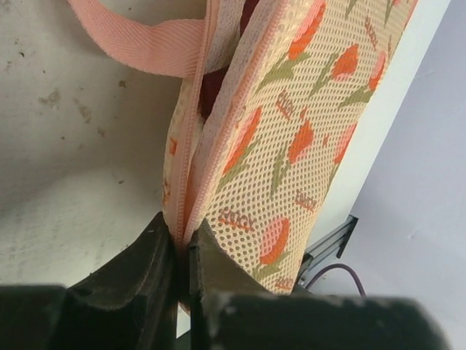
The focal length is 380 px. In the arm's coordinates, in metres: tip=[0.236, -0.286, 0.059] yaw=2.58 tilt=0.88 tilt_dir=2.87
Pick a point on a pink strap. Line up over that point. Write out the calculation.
Pink strap: at (153, 48)
Going straight down, the gripper lands at: (104, 170)
Error right in the picture ≈ 0.021 m
Error up in the picture ≈ 0.055 m
Picture right, in the arm's axes = (cos(yaw), sin(yaw)) = (cos(2.58), sin(2.58)) = (-0.846, 0.533)
Picture up, in the arm's axes = (-sin(yaw), cos(yaw)) = (-0.533, -0.846)
Move = error right × picture right + error up × picture up = 0.021 × (-0.846, 0.533) + 0.055 × (-0.533, -0.846) = (-0.047, -0.035) m
Target = tip + move = (0.236, -0.286) + (-0.047, -0.035) = (0.189, -0.321) m
Length of the move = √((-0.047)² + (-0.035)²) = 0.059 m
Already lined up (within 0.02 m)? 0.059 ≥ 0.02, so no
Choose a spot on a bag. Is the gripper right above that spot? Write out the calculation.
Bag: at (253, 157)
Going straight down, the gripper lands at: (104, 170)
Error right in the picture ≈ 0.042 m
Error up in the picture ≈ 0.011 m
Picture right, in the arm's axes = (cos(yaw), sin(yaw)) = (cos(2.58), sin(2.58)) = (-0.846, 0.533)
Picture up, in the arm's axes = (-sin(yaw), cos(yaw)) = (-0.533, -0.846)
Move = error right × picture right + error up × picture up = 0.042 × (-0.846, 0.533) + 0.011 × (-0.533, -0.846) = (-0.041, 0.013) m
Target = tip + move = (0.236, -0.286) + (-0.041, 0.013) = (0.195, -0.273) m
Length of the move = √((-0.041)² + 0.013²) = 0.043 m
Lined up (within 0.02 m)? 0.043 ≥ 0.02, so no
